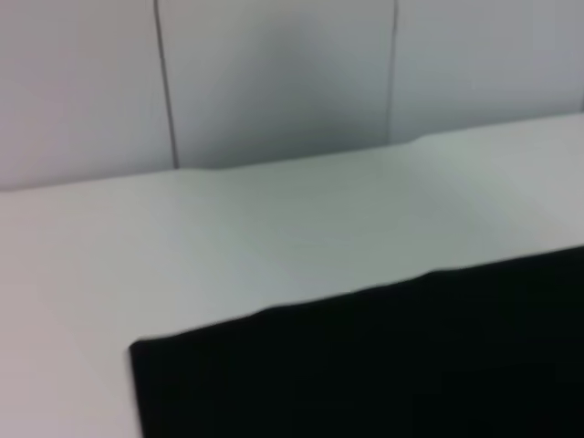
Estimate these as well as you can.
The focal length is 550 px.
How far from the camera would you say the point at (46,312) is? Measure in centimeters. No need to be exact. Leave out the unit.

47

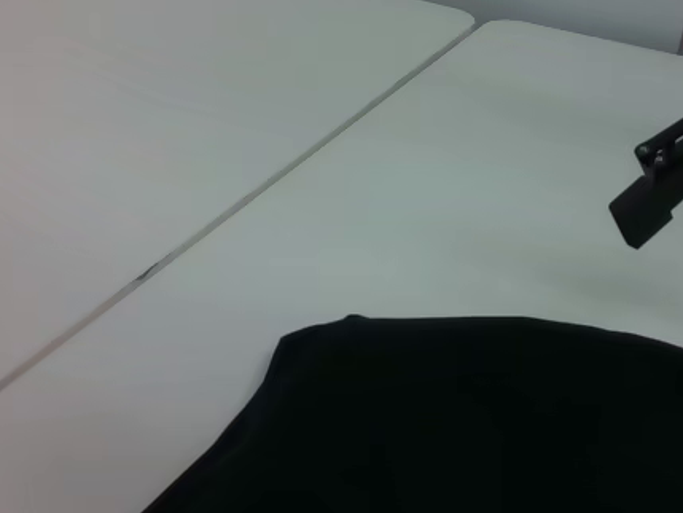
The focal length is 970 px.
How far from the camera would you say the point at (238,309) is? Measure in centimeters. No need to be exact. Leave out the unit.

45

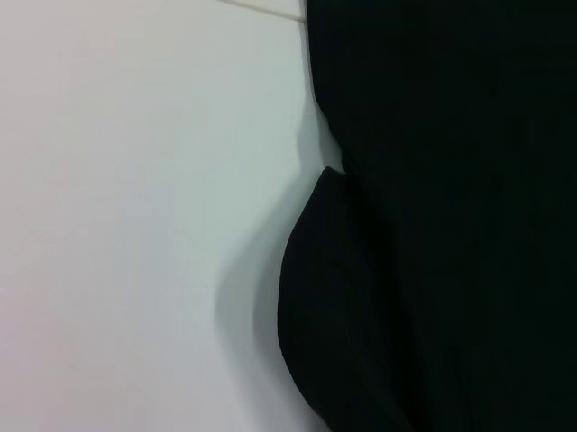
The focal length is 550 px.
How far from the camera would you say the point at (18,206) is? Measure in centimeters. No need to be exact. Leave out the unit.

22

